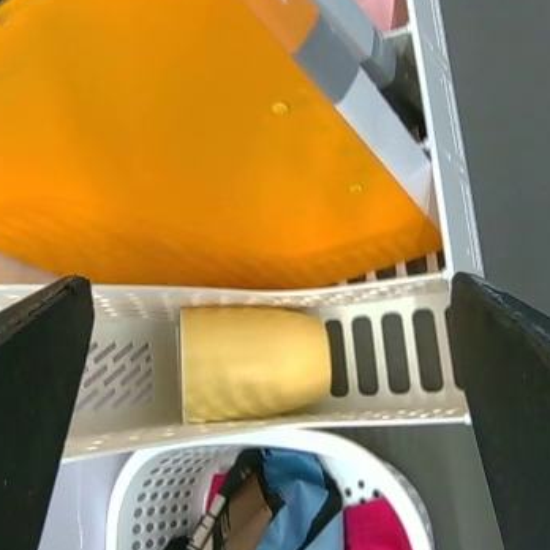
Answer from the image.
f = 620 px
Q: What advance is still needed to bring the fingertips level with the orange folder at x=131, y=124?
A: That'd be 0.14 meters.
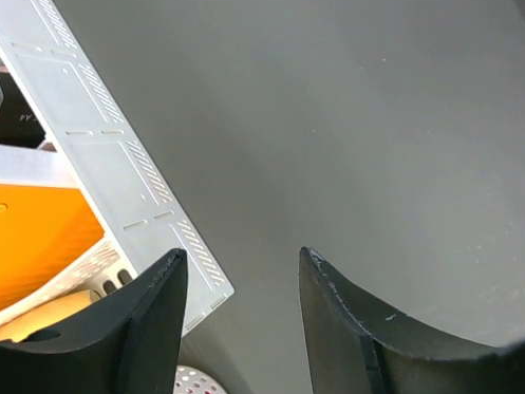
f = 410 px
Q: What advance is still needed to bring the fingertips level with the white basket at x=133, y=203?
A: That'd be 0.12 meters.
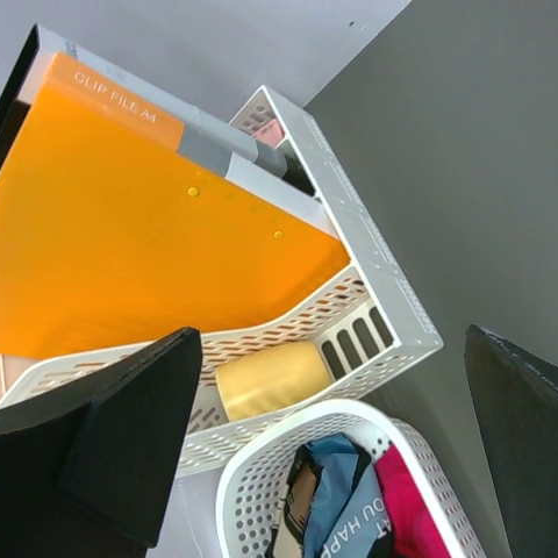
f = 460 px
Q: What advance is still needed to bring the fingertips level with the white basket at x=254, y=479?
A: That'd be 0.06 meters.
